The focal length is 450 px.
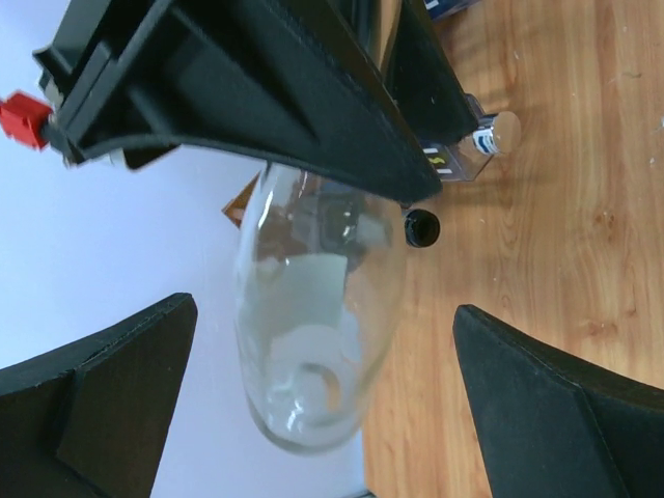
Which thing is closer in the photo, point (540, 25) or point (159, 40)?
point (159, 40)

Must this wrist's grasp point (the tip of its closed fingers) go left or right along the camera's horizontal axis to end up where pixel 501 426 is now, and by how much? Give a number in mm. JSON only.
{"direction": "right", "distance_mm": 44}

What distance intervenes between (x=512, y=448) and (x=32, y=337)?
63.1 centimetres

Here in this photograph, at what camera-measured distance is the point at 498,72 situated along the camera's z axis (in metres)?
0.453

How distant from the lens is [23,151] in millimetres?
564

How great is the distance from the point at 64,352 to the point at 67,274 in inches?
22.44

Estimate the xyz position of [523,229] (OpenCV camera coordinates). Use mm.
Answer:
(186, -19, 437)

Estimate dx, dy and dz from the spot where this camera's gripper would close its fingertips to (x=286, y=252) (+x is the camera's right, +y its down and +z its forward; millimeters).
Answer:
(-14, -19, 12)

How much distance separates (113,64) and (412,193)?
91mm

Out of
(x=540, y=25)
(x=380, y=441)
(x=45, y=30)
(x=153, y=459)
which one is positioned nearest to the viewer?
(x=153, y=459)

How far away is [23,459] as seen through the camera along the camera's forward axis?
0.067 m

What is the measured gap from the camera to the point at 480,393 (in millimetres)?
124

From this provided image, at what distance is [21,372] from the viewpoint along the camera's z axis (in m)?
0.082

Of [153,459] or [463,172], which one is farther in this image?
[463,172]

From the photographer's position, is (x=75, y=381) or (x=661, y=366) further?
(x=661, y=366)

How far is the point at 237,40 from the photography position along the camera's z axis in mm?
114

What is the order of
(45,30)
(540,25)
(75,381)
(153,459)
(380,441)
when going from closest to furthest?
1. (75,381)
2. (153,459)
3. (540,25)
4. (45,30)
5. (380,441)

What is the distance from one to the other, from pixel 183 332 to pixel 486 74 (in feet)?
1.447

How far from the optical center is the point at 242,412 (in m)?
0.686

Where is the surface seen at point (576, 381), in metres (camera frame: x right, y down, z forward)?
(0.045, 0.025, 0.083)

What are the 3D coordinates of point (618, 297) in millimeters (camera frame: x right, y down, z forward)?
(229, 39, 358)

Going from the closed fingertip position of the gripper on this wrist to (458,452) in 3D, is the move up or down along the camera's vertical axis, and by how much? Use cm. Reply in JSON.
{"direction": "down", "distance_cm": 22.7}

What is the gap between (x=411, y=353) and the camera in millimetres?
612

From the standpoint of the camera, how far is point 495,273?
472 millimetres

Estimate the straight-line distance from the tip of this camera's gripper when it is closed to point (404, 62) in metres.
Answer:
0.087

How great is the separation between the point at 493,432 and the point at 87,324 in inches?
23.94

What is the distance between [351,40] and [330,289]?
0.289 feet
